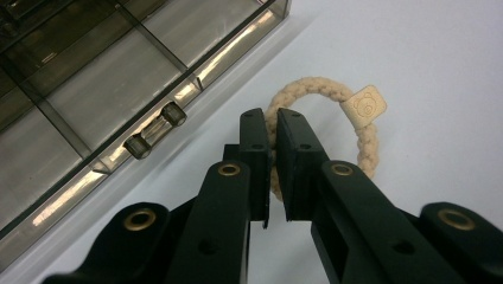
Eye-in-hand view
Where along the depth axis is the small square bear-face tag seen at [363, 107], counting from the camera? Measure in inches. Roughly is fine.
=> 4 inches.
